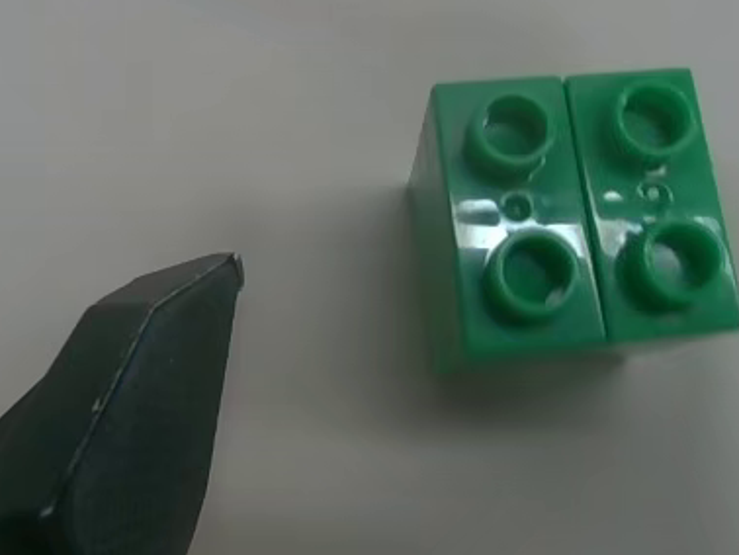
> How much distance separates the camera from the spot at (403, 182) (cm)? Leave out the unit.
12
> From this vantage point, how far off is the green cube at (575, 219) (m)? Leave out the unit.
0.09
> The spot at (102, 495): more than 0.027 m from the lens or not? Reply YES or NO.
YES
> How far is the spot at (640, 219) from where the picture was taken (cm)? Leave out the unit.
9
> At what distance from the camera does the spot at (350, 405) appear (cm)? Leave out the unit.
11
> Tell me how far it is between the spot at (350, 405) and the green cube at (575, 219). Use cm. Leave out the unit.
4
